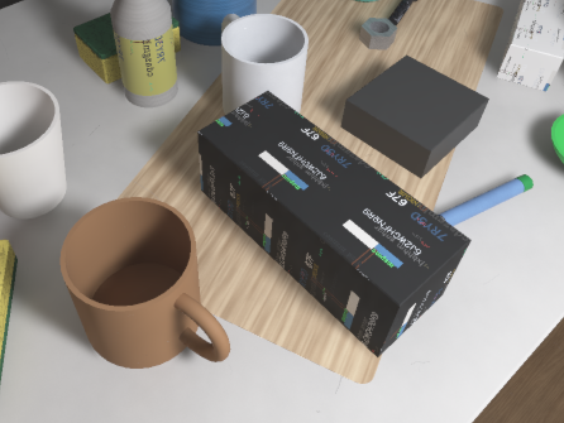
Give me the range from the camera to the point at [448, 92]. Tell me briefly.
About 51.6 cm from the camera.
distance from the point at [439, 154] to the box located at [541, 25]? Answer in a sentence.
My estimate is 19.6 cm.
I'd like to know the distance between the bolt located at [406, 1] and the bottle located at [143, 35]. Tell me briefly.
Somewhere around 31.3 cm.
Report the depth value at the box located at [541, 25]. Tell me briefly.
57.6 cm, roughly.
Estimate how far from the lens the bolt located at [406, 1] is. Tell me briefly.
Close to 63.7 cm.
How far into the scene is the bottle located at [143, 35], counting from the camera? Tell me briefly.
46.9 cm.
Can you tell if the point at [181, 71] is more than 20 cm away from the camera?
yep
